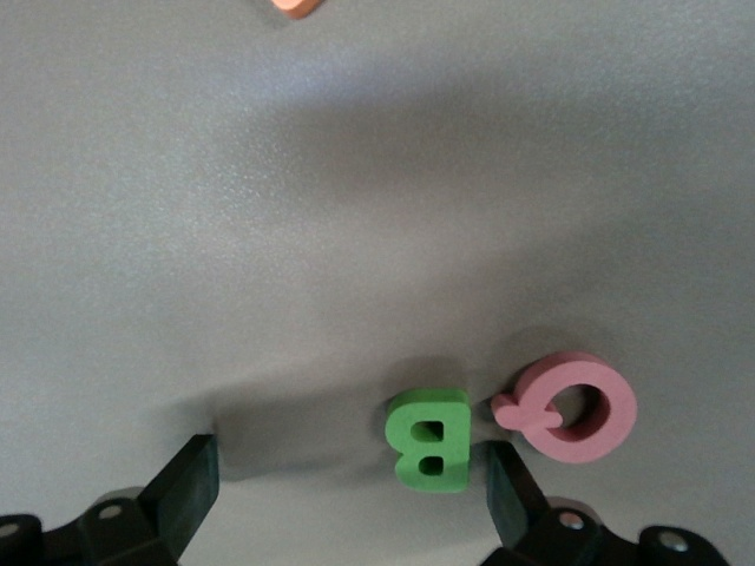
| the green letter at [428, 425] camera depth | 14 cm. |
